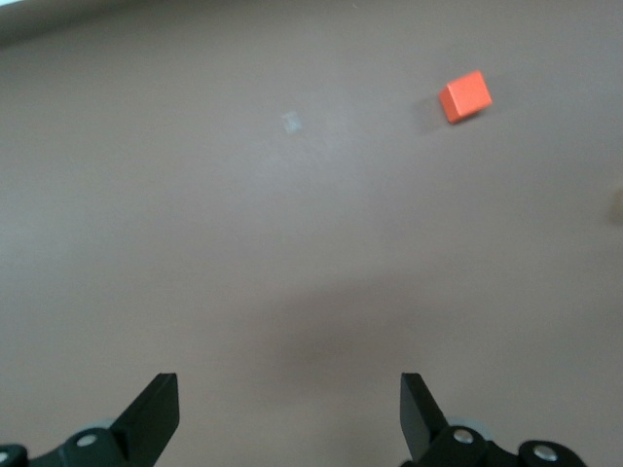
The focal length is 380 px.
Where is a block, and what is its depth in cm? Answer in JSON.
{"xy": [463, 96], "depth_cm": 52.7}
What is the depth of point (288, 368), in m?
0.616
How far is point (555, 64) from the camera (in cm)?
55.9
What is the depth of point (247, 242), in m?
0.603
